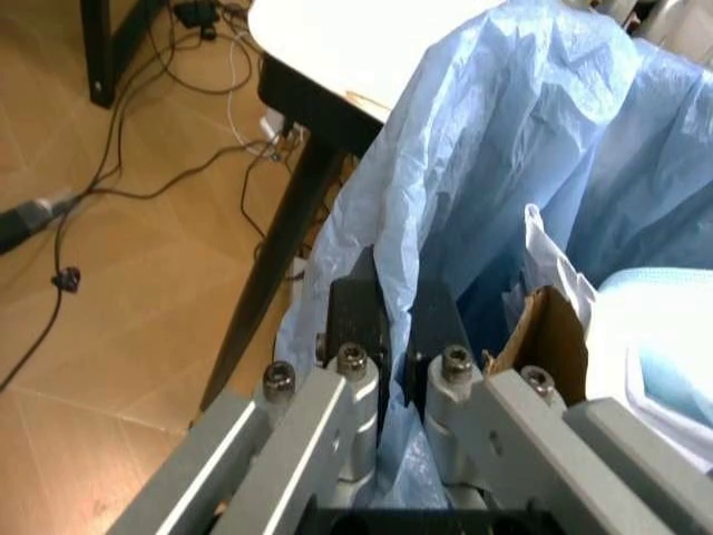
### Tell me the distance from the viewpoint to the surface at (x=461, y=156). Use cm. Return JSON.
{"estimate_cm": 14.8}

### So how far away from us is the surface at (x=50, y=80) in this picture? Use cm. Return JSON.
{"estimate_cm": 103.9}

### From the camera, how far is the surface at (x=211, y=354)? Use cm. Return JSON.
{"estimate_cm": 91.3}

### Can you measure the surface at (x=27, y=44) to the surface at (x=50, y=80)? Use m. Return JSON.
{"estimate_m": 0.121}

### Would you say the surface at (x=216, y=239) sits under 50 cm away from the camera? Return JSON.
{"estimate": false}

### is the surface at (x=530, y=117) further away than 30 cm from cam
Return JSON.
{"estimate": false}

